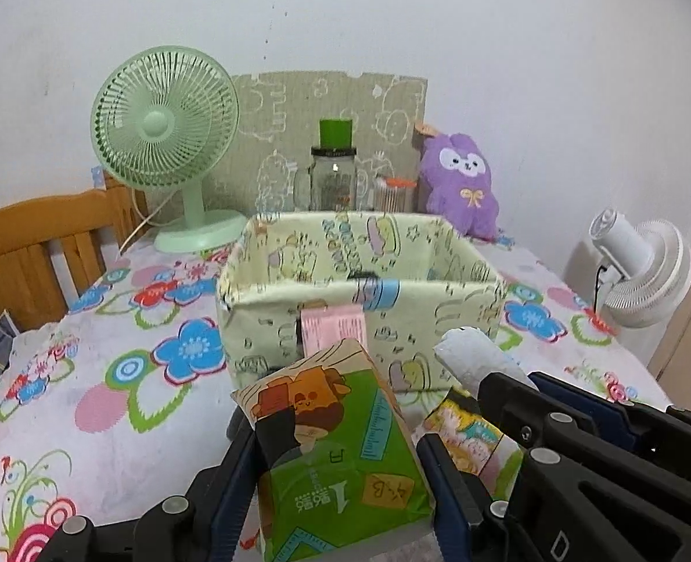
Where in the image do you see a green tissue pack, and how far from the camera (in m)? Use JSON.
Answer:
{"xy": [342, 461], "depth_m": 0.093}

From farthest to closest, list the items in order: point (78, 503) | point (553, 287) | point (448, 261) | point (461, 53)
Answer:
point (461, 53)
point (553, 287)
point (448, 261)
point (78, 503)

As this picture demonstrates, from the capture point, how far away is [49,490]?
0.159 metres

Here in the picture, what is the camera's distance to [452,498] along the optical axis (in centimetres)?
7.0

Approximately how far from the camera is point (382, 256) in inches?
14.54

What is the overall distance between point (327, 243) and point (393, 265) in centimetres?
7.3

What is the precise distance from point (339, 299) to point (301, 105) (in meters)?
0.537

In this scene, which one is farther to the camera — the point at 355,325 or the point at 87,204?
the point at 87,204

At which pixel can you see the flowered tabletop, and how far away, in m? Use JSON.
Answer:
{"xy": [99, 381], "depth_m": 0.268}

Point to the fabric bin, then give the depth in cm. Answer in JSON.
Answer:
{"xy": [362, 286], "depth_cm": 21.9}

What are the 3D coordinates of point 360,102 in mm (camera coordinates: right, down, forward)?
(30, -347, 630)

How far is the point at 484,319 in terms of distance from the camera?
0.239m

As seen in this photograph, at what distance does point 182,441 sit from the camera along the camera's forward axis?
0.719 ft

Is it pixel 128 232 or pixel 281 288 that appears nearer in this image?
pixel 281 288

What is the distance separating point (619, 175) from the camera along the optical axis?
0.721 m

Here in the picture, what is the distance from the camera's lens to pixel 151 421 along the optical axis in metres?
0.234

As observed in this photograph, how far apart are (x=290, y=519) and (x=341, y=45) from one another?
0.712m

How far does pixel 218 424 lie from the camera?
23.7 cm

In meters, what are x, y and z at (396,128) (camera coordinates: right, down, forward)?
(0.099, -0.304, 0.659)
